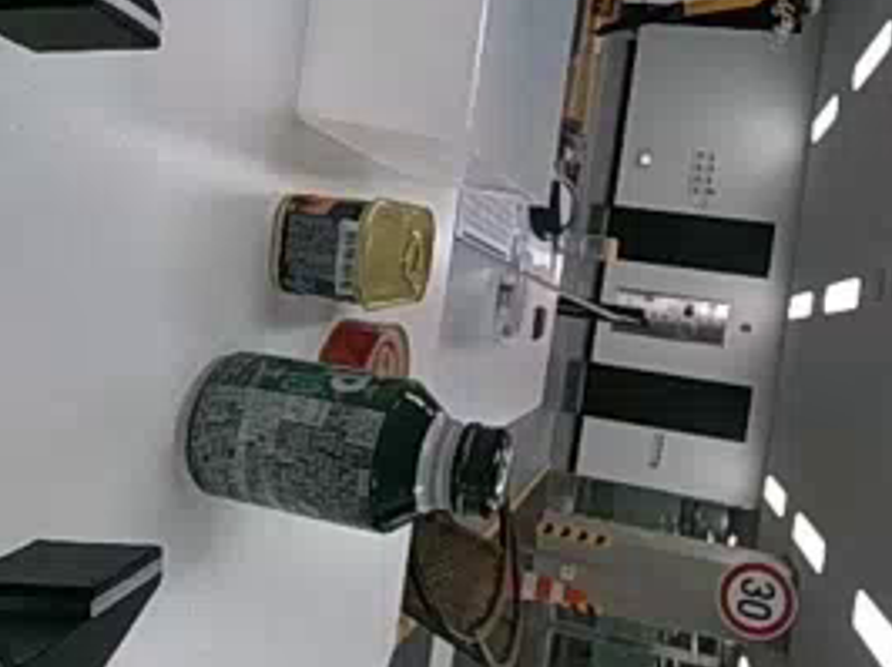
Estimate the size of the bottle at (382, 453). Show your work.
Actual size ≈ 13.7 cm
Edges: (185, 418), (509, 476)
Size in the image = √((509 - 185)² + (476 - 418)²) = 329 px
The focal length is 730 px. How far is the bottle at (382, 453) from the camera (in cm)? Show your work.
Depth = focal length × actual size / size in the image = 730 × 13.7 / 329 = 30.4 cm
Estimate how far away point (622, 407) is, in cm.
869.9
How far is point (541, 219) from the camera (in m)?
1.54
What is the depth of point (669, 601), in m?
7.46
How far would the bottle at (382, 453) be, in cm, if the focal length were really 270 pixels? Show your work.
Depth = focal length × actual size / size in the image = 270 × 13.7 / 329 = 11.2 cm
